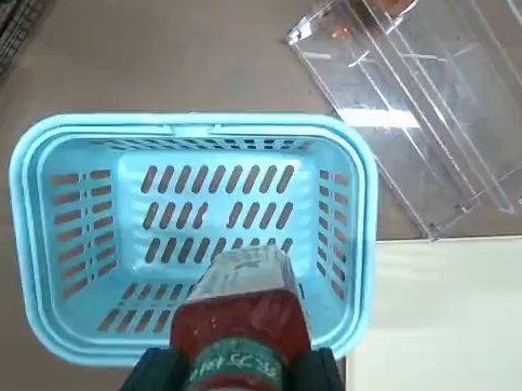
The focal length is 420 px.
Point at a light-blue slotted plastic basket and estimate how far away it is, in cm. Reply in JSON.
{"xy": [129, 201], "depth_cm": 54.1}
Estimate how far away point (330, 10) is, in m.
0.495
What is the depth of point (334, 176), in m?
0.438
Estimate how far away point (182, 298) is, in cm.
49.8
